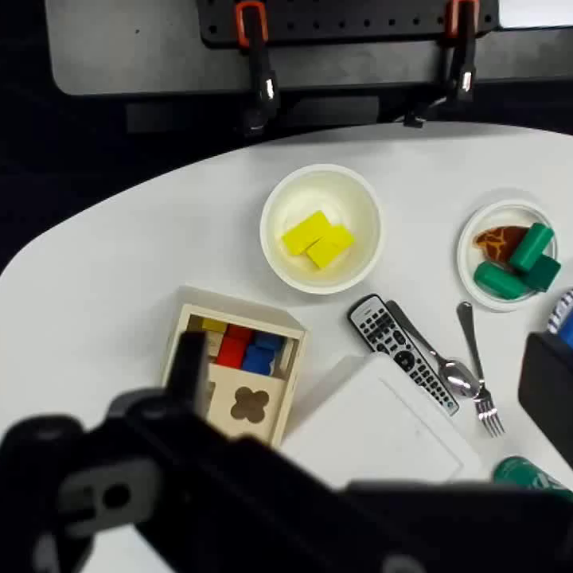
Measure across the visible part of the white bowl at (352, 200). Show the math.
Real size ≈ 15.5 cm
Edges: (320, 165), (320, 294)
Size in pixels = 294 - 165 = 129 px
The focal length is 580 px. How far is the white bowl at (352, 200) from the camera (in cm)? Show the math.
Distance from the camera = focal length × real size / size in pixels = 580 × 15.5 / 129 = 69.7 cm
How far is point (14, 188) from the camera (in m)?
1.381
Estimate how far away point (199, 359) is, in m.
0.138
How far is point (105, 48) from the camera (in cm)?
54.4
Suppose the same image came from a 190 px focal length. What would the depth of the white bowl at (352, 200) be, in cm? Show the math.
Distance from the camera = focal length × real size / size in pixels = 190 × 15.5 / 129 = 22.8 cm
